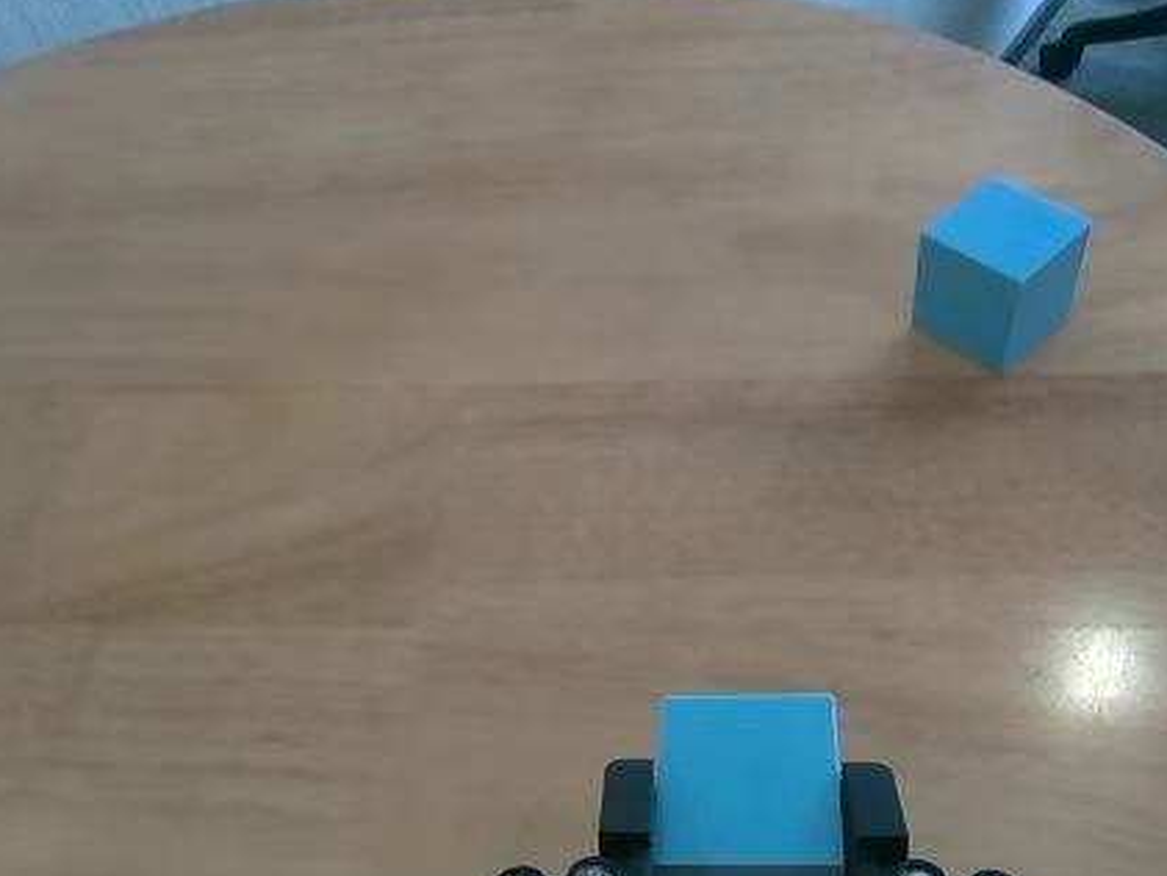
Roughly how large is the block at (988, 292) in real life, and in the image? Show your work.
Real size ≈ 4.1 cm
Edge pixels: (962, 351), (1033, 194)
Size in pixels = √((1033 - 962)² + (351 - 194)²) = 172 px
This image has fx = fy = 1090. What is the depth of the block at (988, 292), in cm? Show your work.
Depth = focal length · real size / size in pixels = 1090 · 4.1 / 172 = 26.0 cm
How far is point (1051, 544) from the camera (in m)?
0.242
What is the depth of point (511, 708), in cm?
23.1
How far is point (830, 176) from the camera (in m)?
0.331
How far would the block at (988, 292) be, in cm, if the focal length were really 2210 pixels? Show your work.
Depth = focal length · real size / size in pixels = 2210 · 4.1 / 172 = 52.7 cm
